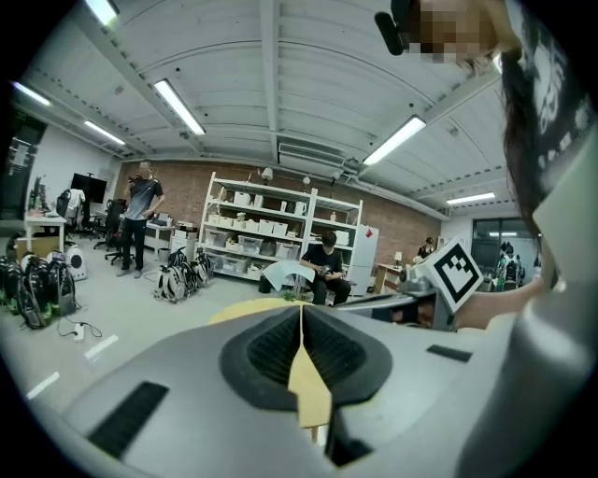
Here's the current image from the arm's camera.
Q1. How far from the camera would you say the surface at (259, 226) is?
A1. approx. 2400 millimetres

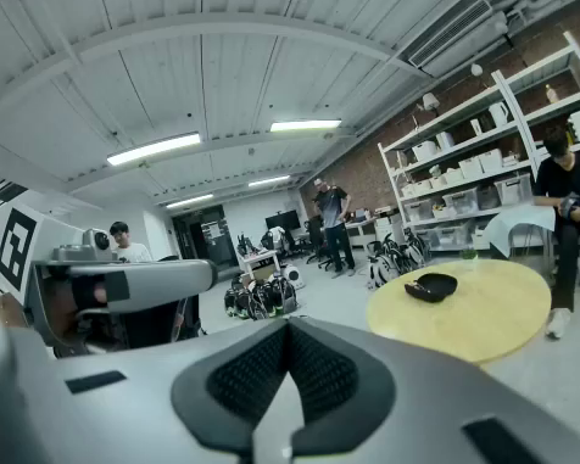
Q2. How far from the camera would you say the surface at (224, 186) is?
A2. approx. 4548 millimetres

